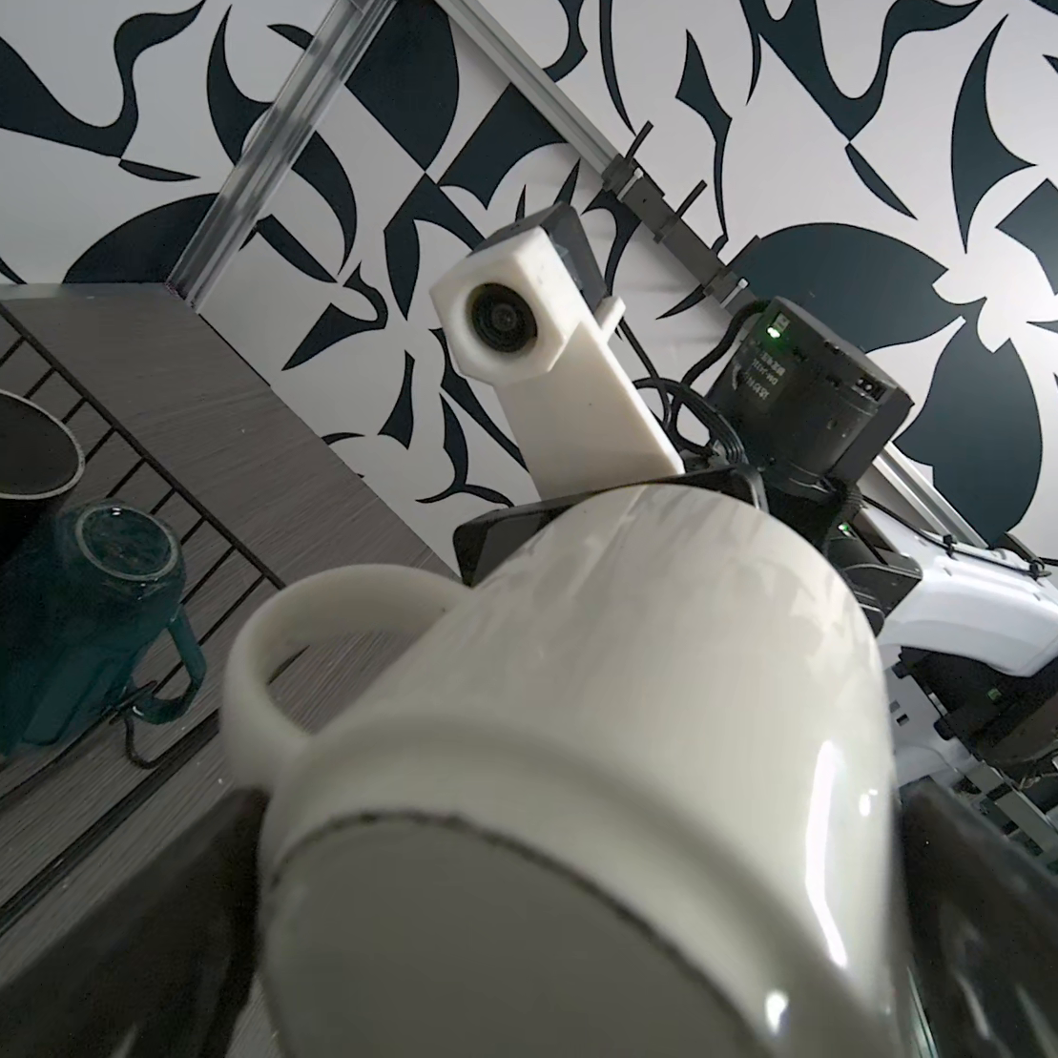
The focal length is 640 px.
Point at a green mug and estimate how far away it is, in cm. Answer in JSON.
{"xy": [56, 631], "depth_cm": 29.8}
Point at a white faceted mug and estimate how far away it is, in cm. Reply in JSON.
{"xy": [680, 697], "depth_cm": 7.4}
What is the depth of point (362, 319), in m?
0.83
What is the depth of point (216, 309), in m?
0.86
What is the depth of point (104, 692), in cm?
33.9
